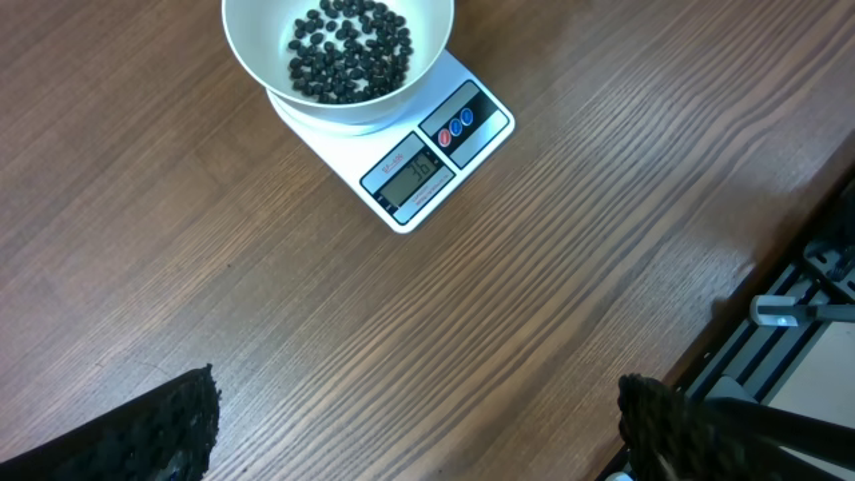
Q: How far is the fingertip position from the small white rectangular scale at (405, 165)? [centimetres]
A: 29.9cm.
Q: How far is the fingertip position from the bean-filled white bowl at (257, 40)? [centimetres]
A: 33.1cm.
